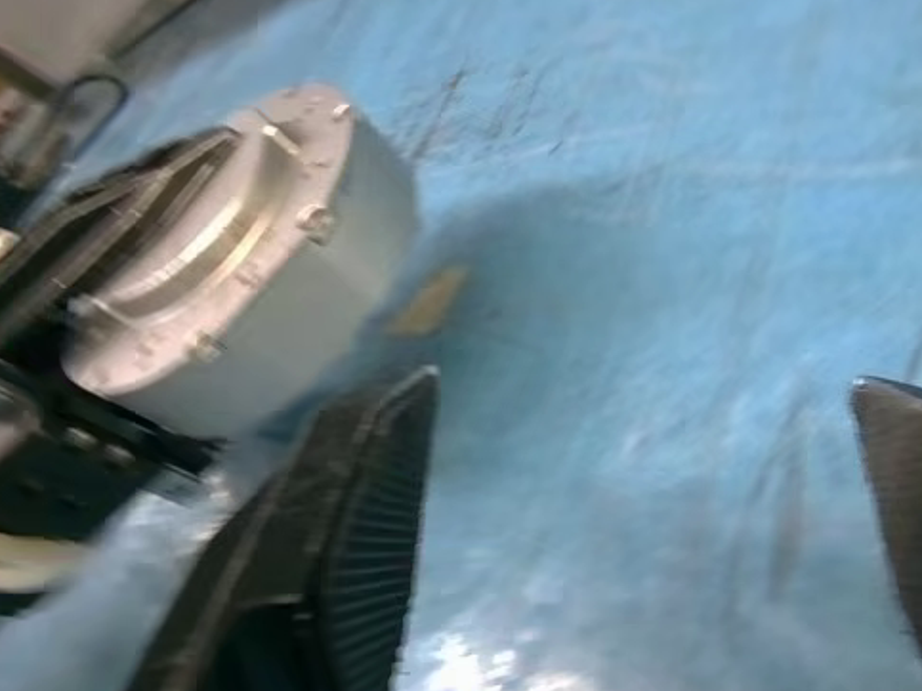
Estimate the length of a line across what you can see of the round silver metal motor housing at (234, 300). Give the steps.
Physical size ≈ 7.7 cm
Endpoints: (140, 414), (375, 131)
Apparent size = √((375 - 140)² + (414 - 131)²) = 368 px
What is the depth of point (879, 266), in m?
0.146
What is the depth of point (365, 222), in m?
0.157
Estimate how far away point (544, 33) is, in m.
0.270
